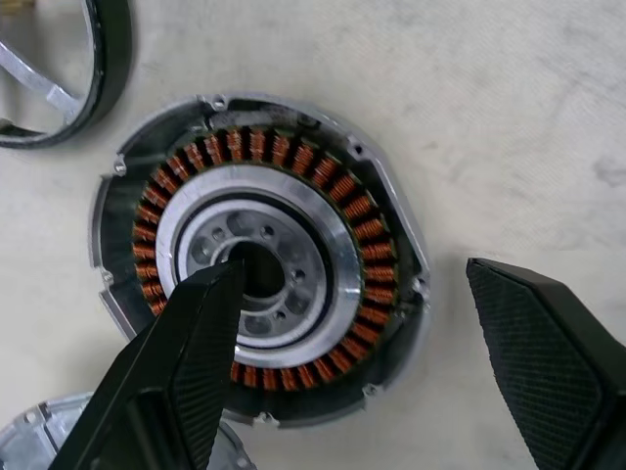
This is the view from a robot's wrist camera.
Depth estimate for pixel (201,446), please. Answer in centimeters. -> 7 centimeters
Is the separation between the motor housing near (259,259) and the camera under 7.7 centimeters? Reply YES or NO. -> NO
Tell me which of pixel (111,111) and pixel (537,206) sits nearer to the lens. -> pixel (537,206)
